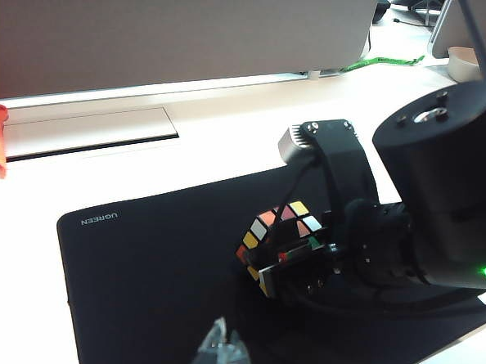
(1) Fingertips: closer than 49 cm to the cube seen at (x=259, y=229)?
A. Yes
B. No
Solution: A.
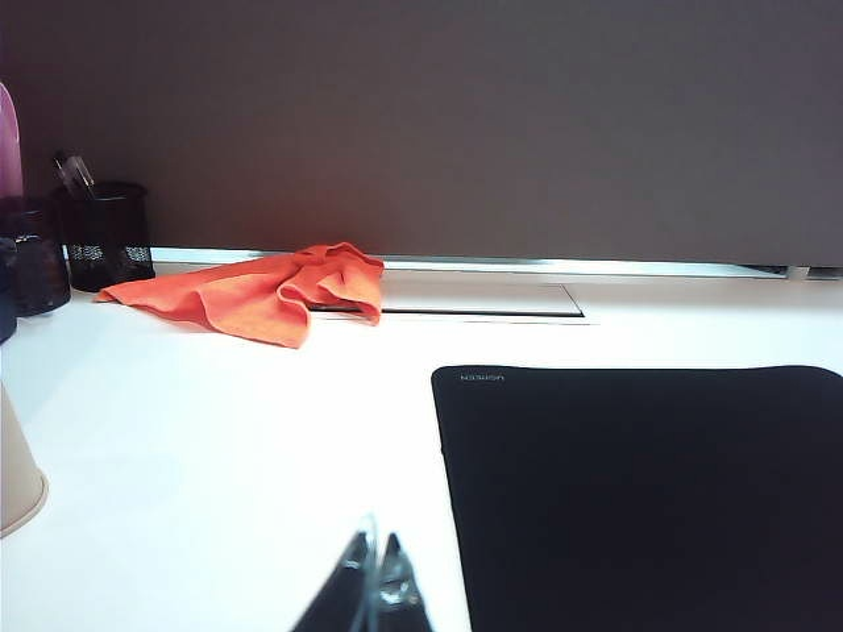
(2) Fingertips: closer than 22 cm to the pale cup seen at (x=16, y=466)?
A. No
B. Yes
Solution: A.
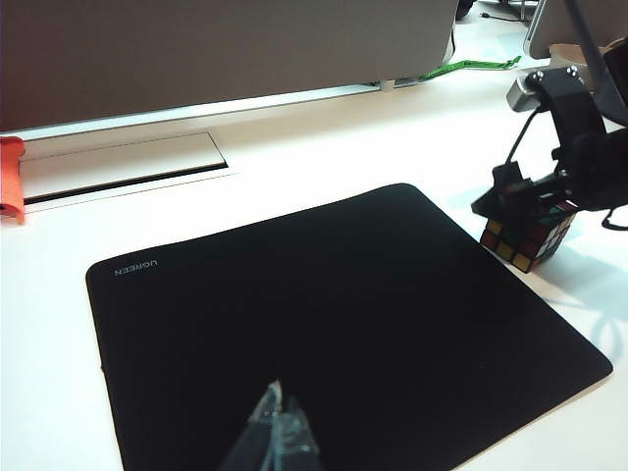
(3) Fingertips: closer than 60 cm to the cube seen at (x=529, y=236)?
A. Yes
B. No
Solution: A.
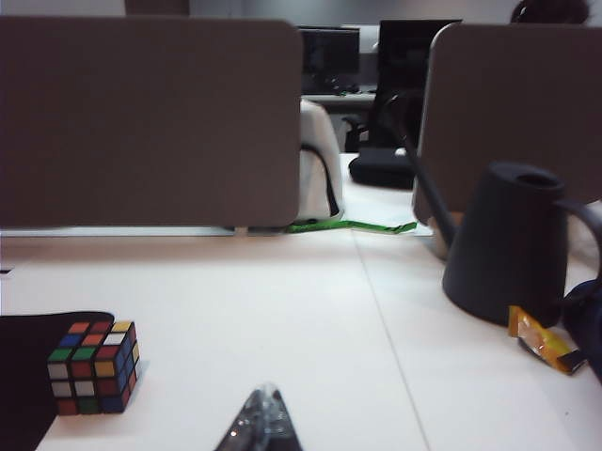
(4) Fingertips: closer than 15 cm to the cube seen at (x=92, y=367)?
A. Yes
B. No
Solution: B.
